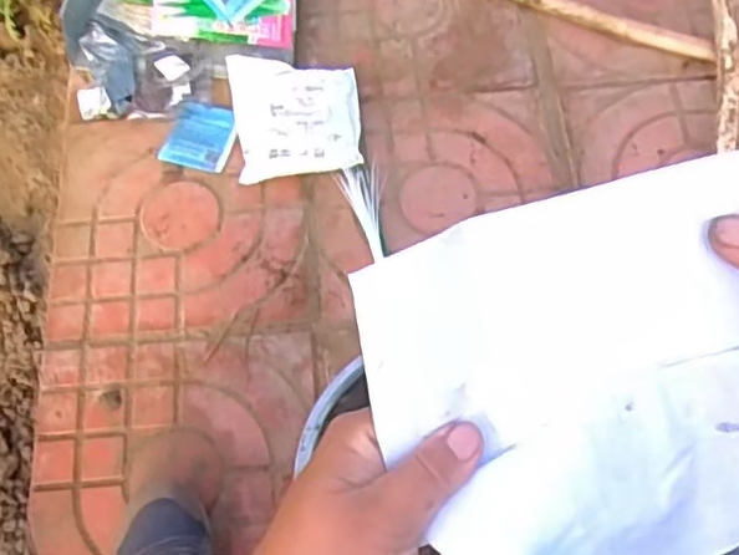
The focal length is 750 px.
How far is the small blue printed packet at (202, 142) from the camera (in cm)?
91.1
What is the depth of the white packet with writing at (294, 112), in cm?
91.2
